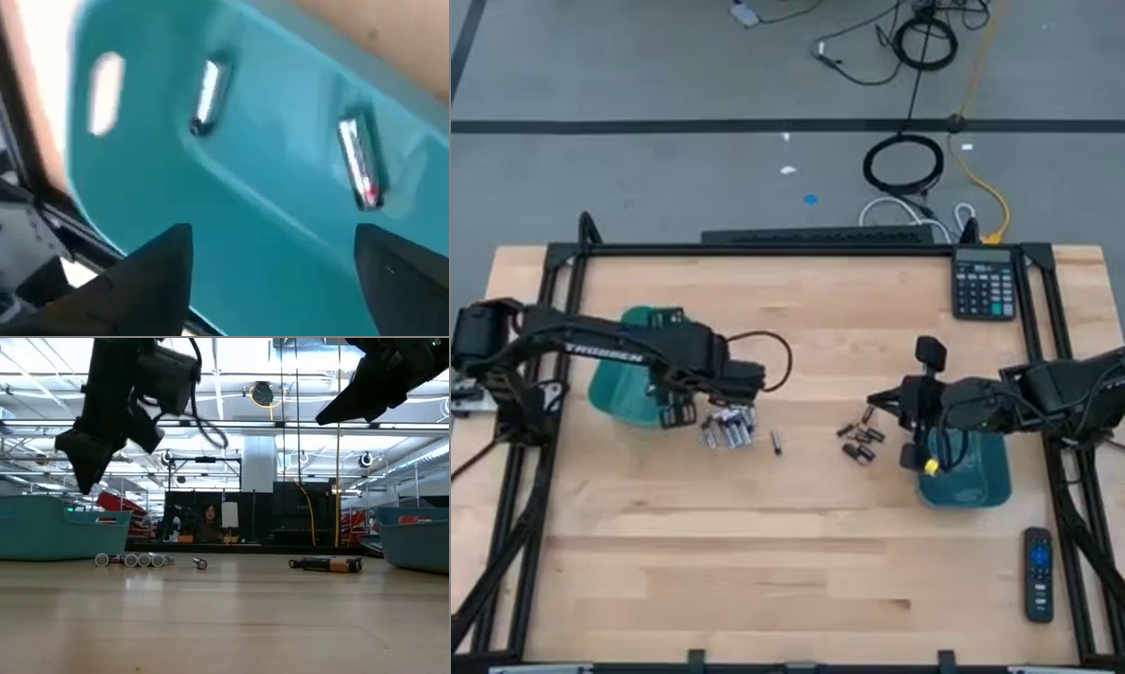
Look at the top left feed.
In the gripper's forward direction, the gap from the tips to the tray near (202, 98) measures 12.0 centimetres.
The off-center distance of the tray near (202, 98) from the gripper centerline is 3.3 centimetres left.
